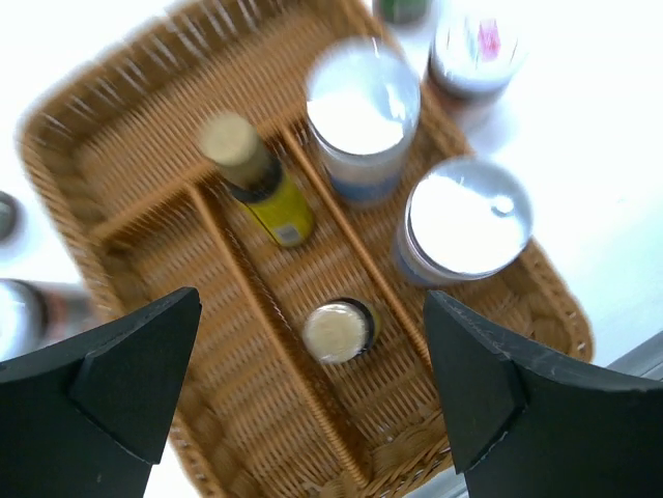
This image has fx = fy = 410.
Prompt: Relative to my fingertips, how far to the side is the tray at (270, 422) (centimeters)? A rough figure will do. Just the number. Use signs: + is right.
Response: -4

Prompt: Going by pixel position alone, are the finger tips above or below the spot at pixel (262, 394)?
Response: above

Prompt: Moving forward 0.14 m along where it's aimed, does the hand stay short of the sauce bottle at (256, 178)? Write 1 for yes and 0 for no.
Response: 0

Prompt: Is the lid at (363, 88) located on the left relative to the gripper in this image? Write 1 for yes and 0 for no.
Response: 0

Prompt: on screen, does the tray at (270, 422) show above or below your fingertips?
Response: below

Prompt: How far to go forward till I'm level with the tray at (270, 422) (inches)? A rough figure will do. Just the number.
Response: 1

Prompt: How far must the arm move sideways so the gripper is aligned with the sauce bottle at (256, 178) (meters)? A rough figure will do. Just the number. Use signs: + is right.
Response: -0.03

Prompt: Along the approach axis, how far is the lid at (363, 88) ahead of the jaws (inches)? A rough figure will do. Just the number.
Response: 5

